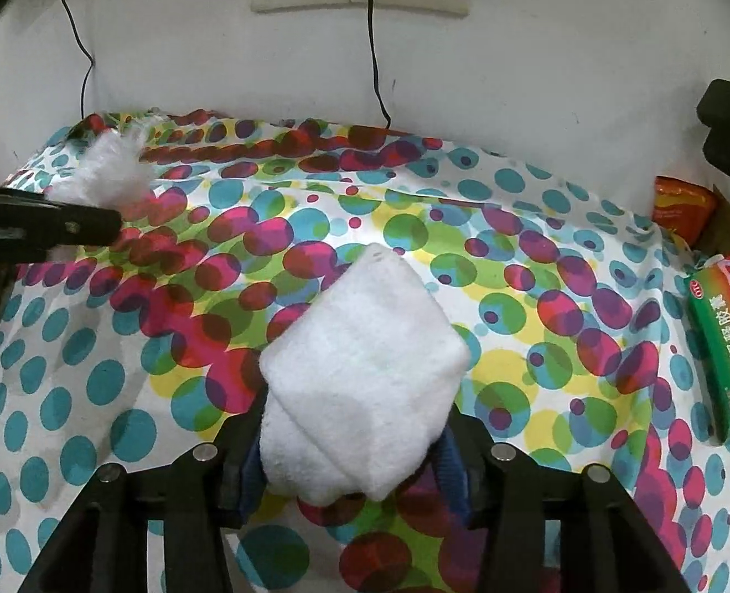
farthest of point x=148, y=436 and point x=410, y=332:
point x=148, y=436
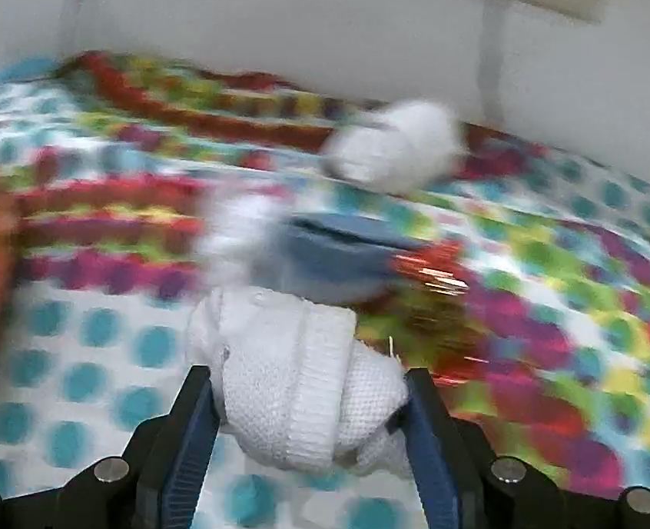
farthest of point x=442, y=376 and point x=147, y=485:
point x=442, y=376
